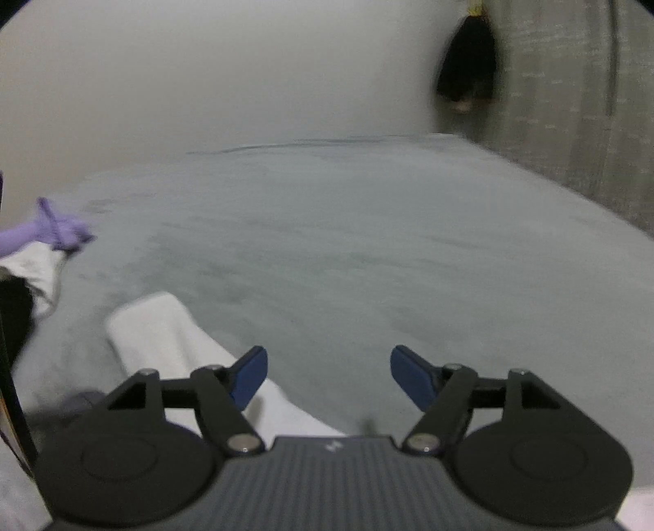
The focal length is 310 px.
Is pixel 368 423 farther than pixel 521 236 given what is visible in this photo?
No

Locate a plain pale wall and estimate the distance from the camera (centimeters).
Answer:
(245, 82), 124.8 centimeters

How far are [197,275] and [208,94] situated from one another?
1323 mm

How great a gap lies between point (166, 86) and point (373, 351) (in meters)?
1.465

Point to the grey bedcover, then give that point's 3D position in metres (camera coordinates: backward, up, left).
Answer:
(348, 245), at (-0.371, 0.044, -0.018)

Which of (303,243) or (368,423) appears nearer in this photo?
(368,423)

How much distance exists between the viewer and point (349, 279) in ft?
1.028

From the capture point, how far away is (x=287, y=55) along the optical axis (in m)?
1.278

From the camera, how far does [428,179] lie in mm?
663

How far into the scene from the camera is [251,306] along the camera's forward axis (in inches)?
10.66

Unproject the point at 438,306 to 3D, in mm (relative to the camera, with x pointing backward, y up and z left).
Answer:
(-285, -25, -102)

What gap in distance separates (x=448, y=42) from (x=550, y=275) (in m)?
2.368

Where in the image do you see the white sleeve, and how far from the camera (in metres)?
(164, 331), 0.235 metres

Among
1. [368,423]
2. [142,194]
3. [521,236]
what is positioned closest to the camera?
[368,423]

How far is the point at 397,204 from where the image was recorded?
0.505m

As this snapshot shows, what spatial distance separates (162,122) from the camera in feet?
3.638

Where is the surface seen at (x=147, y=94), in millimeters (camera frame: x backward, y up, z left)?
(-990, 842, 835)

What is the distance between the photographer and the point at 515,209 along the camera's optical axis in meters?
0.565

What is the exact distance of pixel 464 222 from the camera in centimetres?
46.6

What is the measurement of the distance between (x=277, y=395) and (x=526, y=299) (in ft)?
0.944

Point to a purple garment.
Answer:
[49,229]
